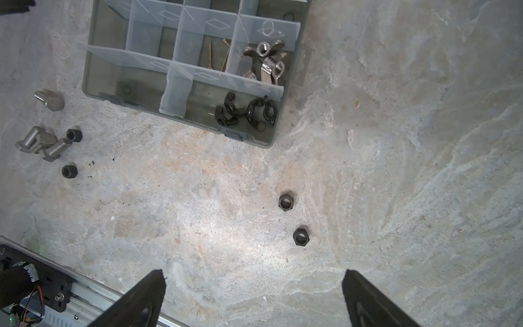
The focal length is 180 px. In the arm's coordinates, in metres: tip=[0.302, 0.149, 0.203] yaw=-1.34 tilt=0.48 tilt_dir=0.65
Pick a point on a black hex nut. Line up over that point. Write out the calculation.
Black hex nut: at (69, 172)
Going straight down, the gripper lands at: (276, 207)
Gap right in the image: about -0.378 m
Gap up in the image: about 0.053 m
Image right, in the arm's axes = (cos(yaw), sin(yaw)) = (cos(-1.34), sin(-1.34)) = (0.229, -0.973)
Image up, in the arm's axes = (-sin(yaw), cos(yaw)) = (0.973, 0.229)
Move = gap right * image right + gap up * image up = -0.378 * (0.229, -0.973) + 0.053 * (0.973, 0.229) = (-0.035, 0.380) m
Goal = tip + move = (0.302, 0.149) + (-0.035, 0.380) = (0.267, 0.529) m
Distance to move = sqrt((-0.035)^2 + 0.380^2) = 0.382 m
Lined up to begin with (within 0.02 m)? 0.382 >= 0.02, so no
